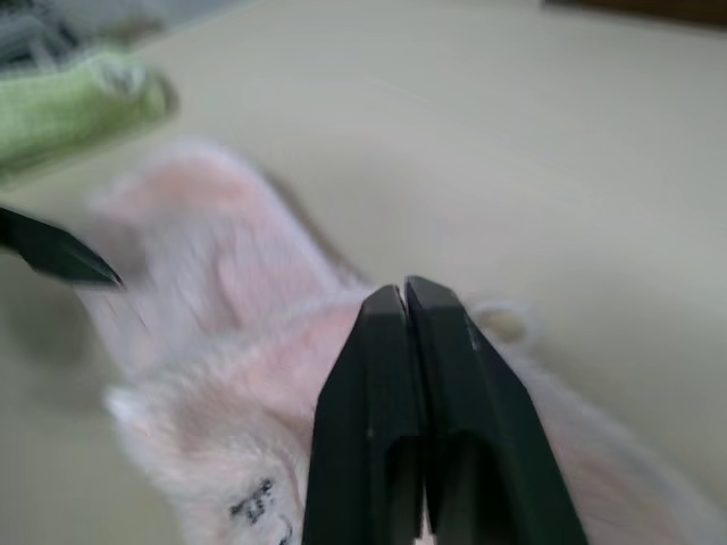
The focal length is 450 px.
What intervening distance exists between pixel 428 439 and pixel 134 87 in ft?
1.463

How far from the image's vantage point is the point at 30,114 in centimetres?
37.9

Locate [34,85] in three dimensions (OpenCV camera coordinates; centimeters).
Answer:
(-29.8, -17.2, 40.8)

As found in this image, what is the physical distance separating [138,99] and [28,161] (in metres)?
0.103

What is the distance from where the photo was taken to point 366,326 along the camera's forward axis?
7.6 cm

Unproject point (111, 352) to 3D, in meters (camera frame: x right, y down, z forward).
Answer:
(-0.116, 0.038, 0.210)

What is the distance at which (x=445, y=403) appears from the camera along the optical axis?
61 mm

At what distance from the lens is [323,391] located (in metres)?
0.067

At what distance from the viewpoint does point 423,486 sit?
0.063 meters

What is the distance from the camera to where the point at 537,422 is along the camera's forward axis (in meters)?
0.062

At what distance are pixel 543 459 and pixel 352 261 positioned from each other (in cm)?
15.5

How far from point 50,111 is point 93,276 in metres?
0.267

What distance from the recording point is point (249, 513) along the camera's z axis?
0.393 feet

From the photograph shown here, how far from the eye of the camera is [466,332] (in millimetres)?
72

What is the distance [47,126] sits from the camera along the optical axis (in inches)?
14.46

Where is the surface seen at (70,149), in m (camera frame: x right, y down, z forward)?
(-0.244, -0.104, 0.377)
